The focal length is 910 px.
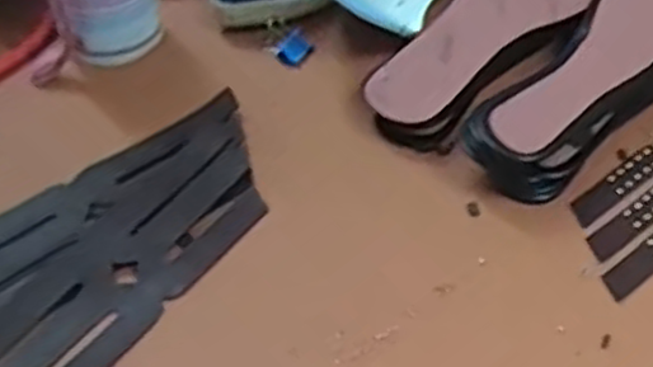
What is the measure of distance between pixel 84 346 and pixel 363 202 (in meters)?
0.170

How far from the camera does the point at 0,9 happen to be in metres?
0.657

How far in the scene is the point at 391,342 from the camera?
487 millimetres

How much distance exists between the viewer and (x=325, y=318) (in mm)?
492

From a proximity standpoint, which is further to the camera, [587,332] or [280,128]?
[280,128]

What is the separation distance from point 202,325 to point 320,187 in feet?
0.368

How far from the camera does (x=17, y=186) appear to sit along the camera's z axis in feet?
2.071

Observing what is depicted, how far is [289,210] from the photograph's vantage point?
0.550 m

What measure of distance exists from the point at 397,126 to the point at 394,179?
0.119ft

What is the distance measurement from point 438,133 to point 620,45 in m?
0.129

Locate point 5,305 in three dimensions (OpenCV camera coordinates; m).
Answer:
(-0.169, 0.066, 0.524)

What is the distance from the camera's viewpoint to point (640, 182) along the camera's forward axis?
54.7 centimetres

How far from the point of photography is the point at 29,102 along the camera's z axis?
2.073 ft

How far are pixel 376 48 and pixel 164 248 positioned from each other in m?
0.198

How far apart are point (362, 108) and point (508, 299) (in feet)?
0.536

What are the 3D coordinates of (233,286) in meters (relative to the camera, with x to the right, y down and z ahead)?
(-0.049, 0.056, 0.508)

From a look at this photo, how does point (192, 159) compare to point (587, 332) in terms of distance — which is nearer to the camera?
point (587, 332)

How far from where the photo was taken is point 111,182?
22.48 inches

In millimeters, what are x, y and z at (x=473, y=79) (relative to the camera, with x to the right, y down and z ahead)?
(95, -68, 588)

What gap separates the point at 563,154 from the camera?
52.8 centimetres

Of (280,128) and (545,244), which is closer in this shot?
(545,244)
